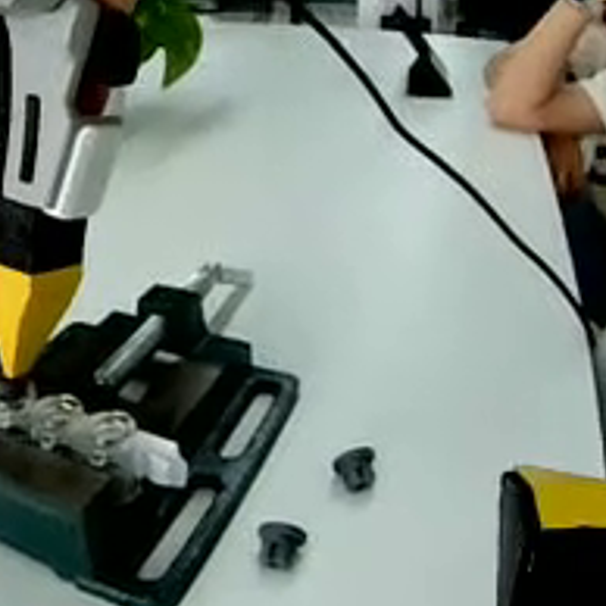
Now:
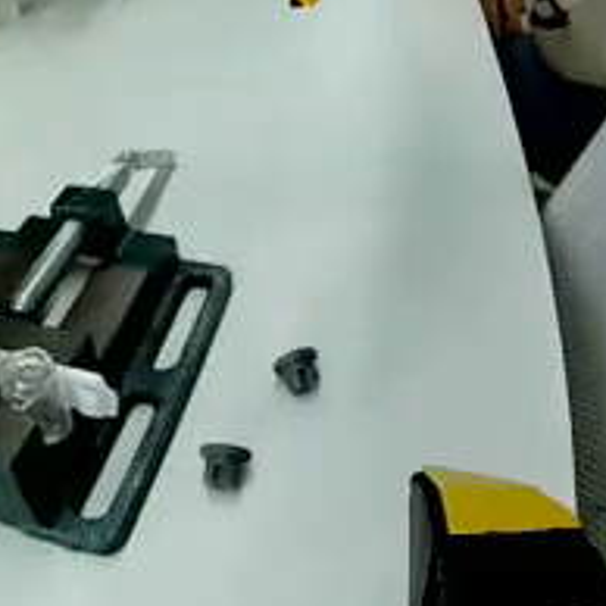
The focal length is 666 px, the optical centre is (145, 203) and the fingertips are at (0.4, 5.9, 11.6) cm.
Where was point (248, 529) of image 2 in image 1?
[301, 604]
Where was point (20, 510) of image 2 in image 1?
[81, 562]
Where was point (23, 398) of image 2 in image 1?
[101, 455]
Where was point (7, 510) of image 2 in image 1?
[67, 562]
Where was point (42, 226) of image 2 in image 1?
[125, 320]
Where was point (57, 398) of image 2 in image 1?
[131, 462]
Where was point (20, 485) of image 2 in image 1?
[86, 536]
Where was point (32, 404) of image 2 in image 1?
[109, 463]
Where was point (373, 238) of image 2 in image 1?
[430, 362]
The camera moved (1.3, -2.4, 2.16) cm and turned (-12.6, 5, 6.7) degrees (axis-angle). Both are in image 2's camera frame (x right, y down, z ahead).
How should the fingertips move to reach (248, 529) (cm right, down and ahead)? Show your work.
Same point in image 1: (301, 604)
Lens distortion: too large to triangulate
Depth by eye ≈ 20.7 cm
Right of the camera ≈ 3.5 cm
Down from the camera ≈ 11.2 cm
Offset = (right, down, depth) - fingertips = (3.5, 11.2, 20.7) - (0.4, 5.9, 11.6) = (3.1, 5.3, 9.1) cm
Would closing now pinch that exact spot? no
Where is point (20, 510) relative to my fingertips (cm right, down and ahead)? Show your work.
Same point in image 1: (81, 562)
Lens distortion: too large to triangulate
Depth by eye ≈ 20.6 cm
Right of the camera ≈ -4.3 cm
Down from the camera ≈ 10.4 cm
Offset = (right, down, depth) - fingertips = (-4.3, 10.4, 20.6) - (0.4, 5.9, 11.6) = (-4.7, 4.5, 9.0) cm
Would closing now pinch that exact spot? no
